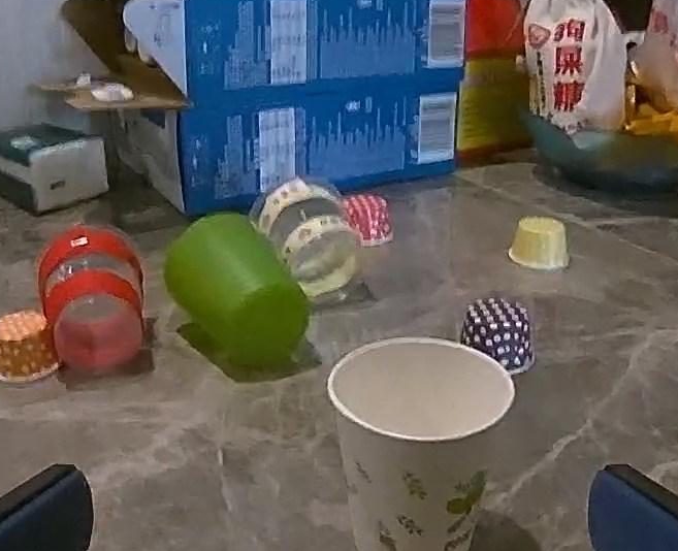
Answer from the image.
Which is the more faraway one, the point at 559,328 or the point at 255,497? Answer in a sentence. Of the point at 559,328 and the point at 255,497, the more distant from the viewpoint is the point at 559,328.
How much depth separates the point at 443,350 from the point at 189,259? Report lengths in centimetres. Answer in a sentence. Along the optical axis, the point at 189,259 is offset behind the point at 443,350 by 14.2 cm.
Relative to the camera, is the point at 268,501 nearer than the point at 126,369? yes
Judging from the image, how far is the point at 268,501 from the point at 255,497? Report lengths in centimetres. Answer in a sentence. The real-world distance between the point at 268,501 and the point at 255,497 is approximately 0.7 cm.
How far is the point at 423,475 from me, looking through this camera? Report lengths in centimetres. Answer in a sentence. Along the camera's viewing axis, the point at 423,475 is 26.2 cm out.
